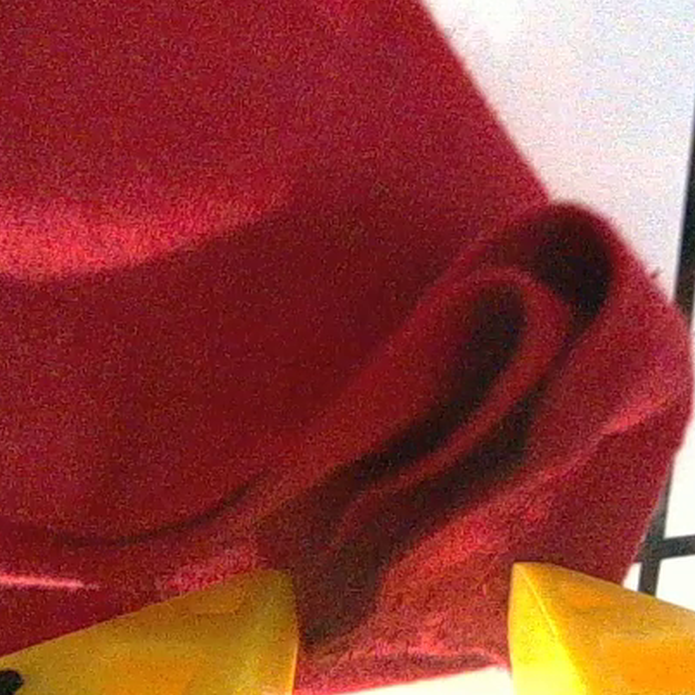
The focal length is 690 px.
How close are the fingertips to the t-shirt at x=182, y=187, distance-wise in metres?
0.061 metres

